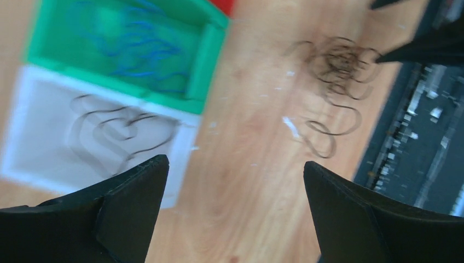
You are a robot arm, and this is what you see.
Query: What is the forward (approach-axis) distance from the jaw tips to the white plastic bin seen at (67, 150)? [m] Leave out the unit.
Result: 0.099
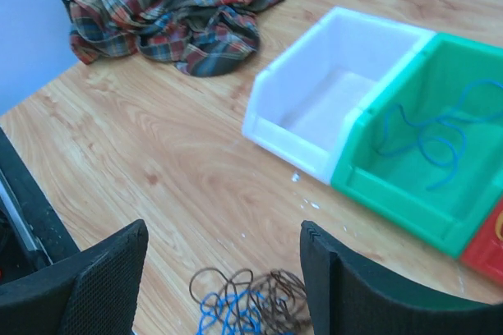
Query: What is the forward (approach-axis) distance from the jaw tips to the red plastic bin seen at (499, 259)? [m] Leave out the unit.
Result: 0.042
